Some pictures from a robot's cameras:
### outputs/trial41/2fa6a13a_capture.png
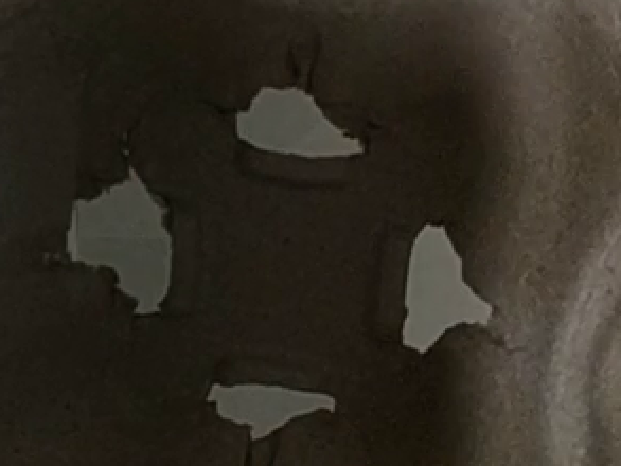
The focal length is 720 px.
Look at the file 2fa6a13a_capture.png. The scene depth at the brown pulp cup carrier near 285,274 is 100 millimeters.
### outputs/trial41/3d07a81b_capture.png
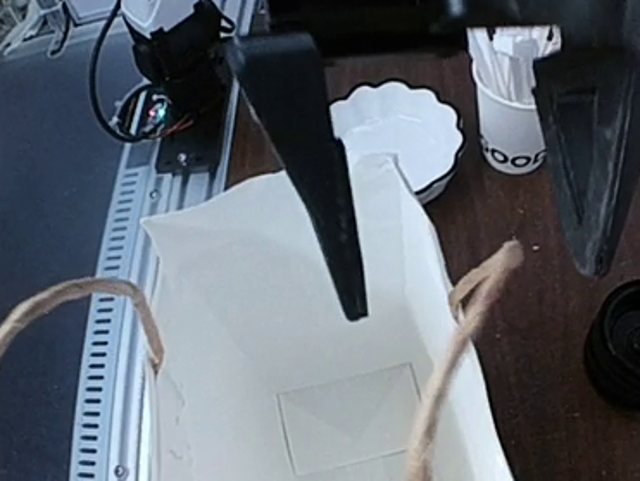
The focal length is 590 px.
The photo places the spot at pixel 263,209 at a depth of 266 millimeters.
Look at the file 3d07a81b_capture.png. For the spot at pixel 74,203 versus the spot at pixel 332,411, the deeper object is the spot at pixel 74,203.
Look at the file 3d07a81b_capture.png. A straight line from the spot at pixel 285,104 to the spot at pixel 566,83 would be 96 millimeters long.
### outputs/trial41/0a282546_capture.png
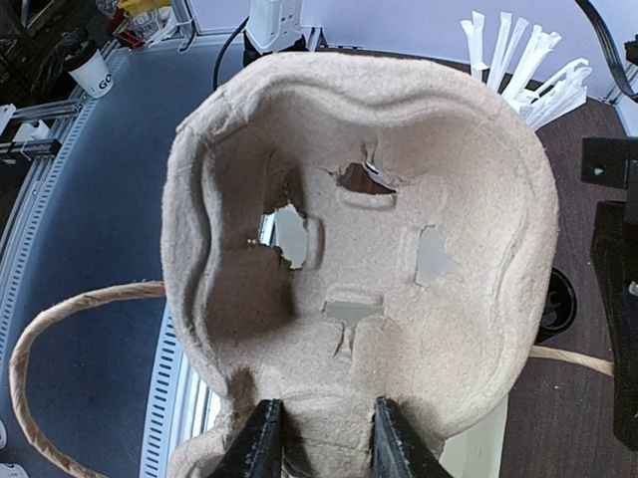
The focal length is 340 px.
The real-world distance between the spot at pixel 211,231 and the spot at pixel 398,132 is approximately 57 millimeters.
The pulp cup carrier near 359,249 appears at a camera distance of 110 millimeters.
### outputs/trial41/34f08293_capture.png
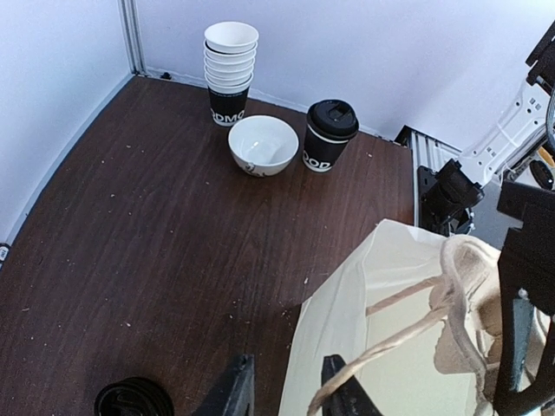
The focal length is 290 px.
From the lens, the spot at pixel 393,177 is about 569 millimeters away.
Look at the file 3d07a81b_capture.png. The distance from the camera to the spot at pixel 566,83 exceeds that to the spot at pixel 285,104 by 41 millimeters.
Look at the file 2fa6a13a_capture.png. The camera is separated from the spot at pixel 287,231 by 100 millimeters.
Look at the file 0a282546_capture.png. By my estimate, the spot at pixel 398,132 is 81 millimeters from the camera.
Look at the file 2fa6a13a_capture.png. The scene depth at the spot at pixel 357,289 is 101 millimeters.
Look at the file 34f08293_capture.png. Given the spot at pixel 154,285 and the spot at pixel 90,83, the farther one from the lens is the spot at pixel 90,83.
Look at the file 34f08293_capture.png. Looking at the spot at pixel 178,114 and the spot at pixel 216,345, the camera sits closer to the spot at pixel 216,345.
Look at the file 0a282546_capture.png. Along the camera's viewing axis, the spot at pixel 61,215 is 478 millimeters out.
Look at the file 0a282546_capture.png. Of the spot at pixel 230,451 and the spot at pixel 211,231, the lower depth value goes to the spot at pixel 230,451.
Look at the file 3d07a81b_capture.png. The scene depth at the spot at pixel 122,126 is 648 millimeters.
